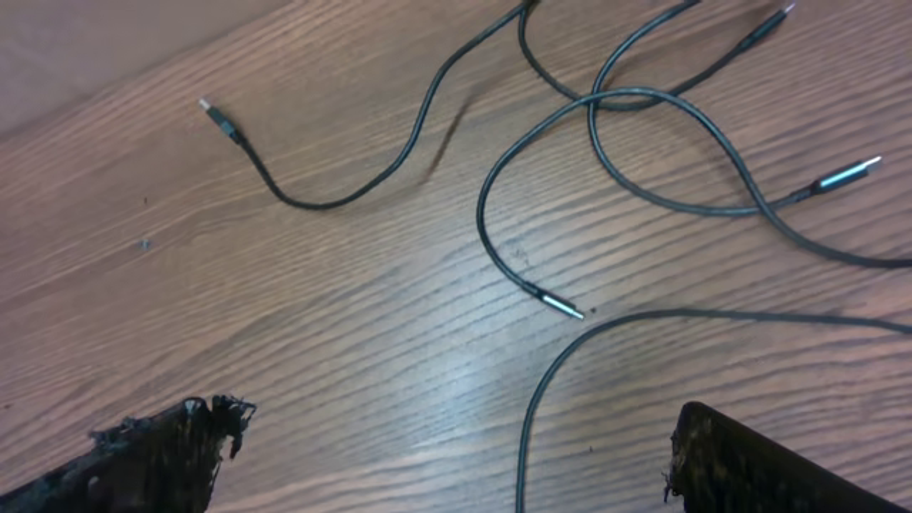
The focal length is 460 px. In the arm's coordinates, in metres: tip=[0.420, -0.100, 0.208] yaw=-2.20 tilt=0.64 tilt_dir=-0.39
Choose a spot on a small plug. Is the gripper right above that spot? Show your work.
Small plug: at (857, 171)
Where the gripper would land: (509, 368)
Gap right in the picture ≈ 0.208 m
Gap up in the picture ≈ 0.118 m
Picture right, in the arm's axes = (cos(yaw), sin(yaw)) = (cos(-2.20), sin(-2.20)) = (-0.589, -0.808)
Picture up, in the arm's axes = (-sin(yaw), cos(yaw)) = (0.808, -0.589)
Move = gap right · picture right + gap up · picture up = 0.208 · (-0.589, -0.808) + 0.118 · (0.808, -0.589) = (-0.027, -0.238) m
Target = tip + move = (0.420, -0.100) + (-0.027, -0.238) = (0.393, -0.338) m
Distance to move = √((-0.027)² + (-0.238)²) = 0.240 m
Lined up (within 0.02 m)? 0.240 ≥ 0.02, so no
